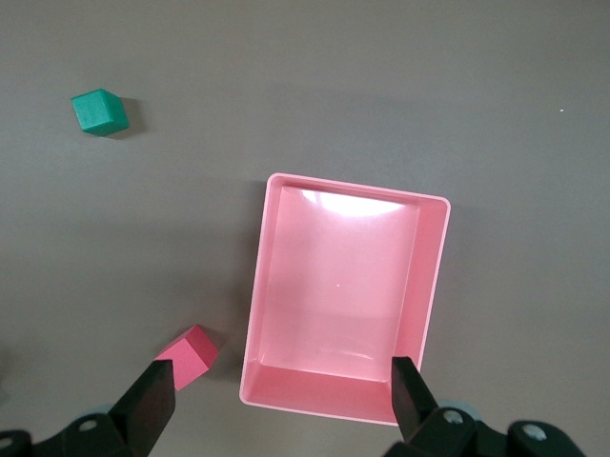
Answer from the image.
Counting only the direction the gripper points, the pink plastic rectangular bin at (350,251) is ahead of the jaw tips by 0.416 m.
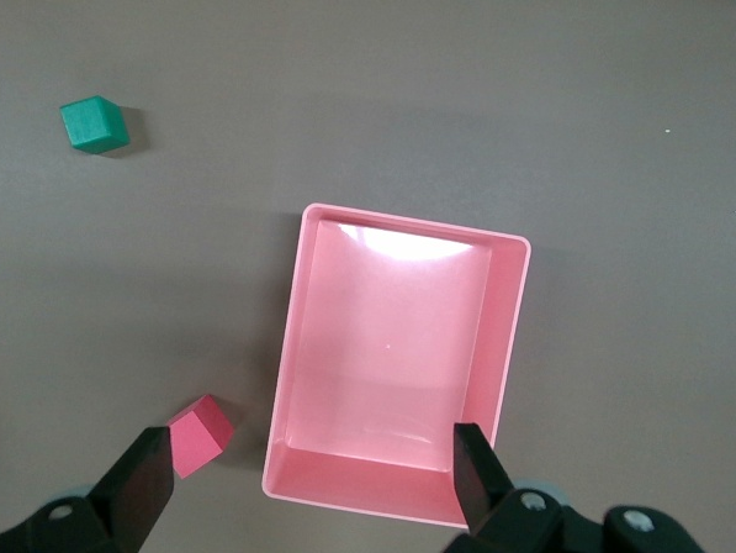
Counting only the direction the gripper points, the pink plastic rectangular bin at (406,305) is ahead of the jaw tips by 0.427 m.
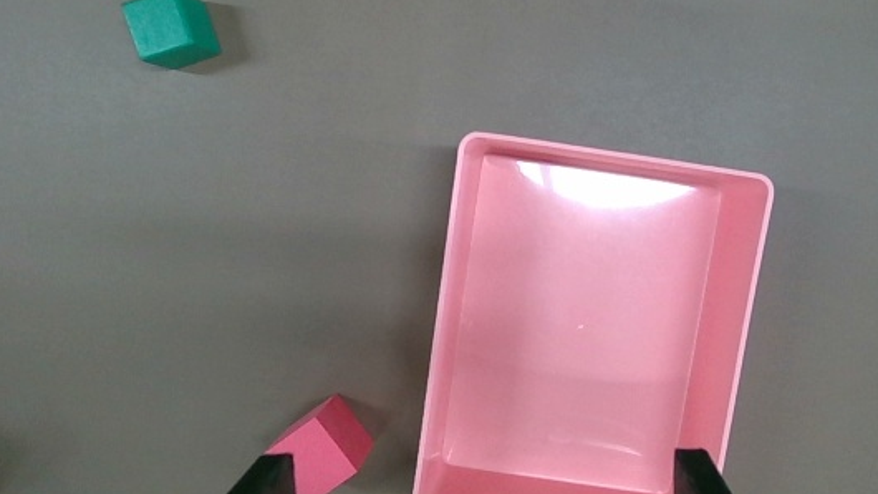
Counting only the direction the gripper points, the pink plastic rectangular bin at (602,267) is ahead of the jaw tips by 0.420 m.
